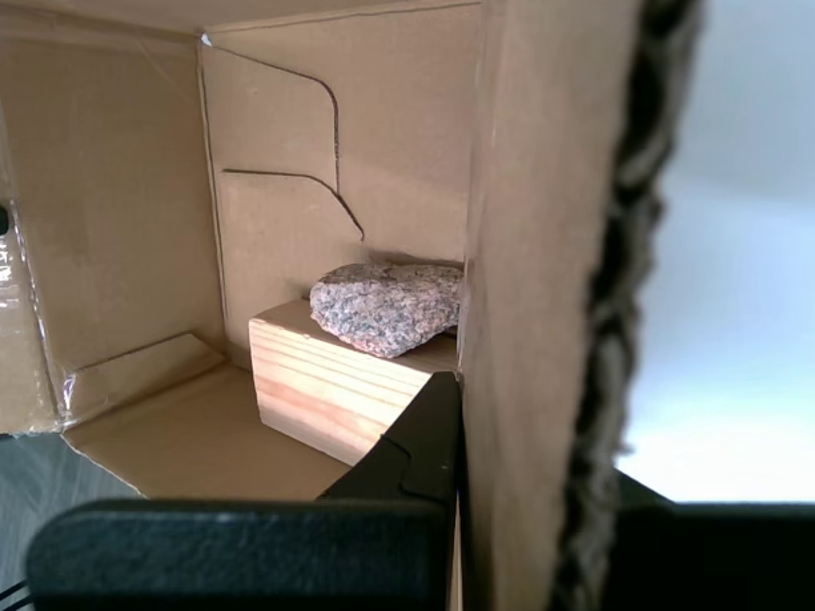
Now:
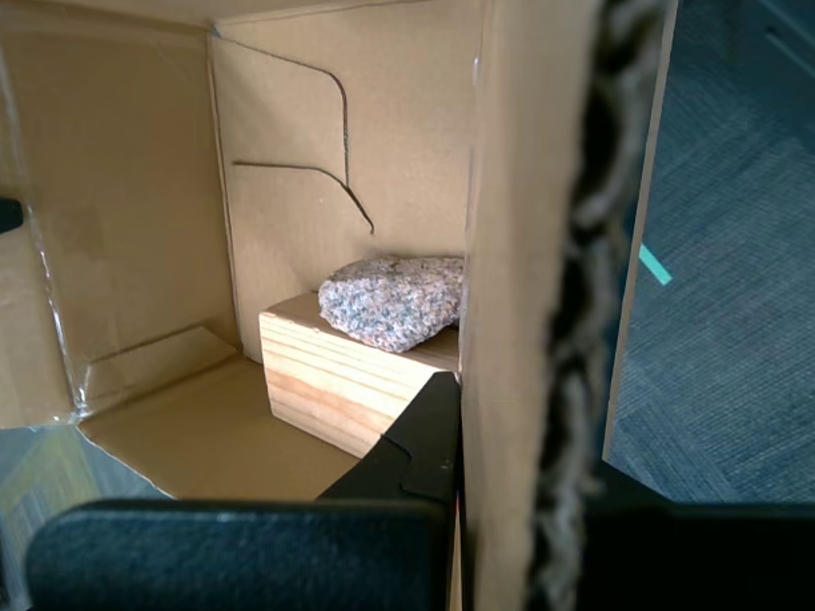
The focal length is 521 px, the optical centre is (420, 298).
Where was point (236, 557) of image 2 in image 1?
on the gripper
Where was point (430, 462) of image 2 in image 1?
on the gripper
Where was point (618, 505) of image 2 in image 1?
on the gripper
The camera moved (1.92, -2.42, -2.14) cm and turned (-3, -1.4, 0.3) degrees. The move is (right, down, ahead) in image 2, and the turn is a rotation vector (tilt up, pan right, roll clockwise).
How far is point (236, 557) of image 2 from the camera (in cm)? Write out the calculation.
Match in image 1: it moves with the camera, so can't triangulate
Depth by eye ≈ 3.6 cm
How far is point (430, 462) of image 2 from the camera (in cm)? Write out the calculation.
Match in image 1: it moves with the camera, so can't triangulate
Depth by eye ≈ 6.7 cm
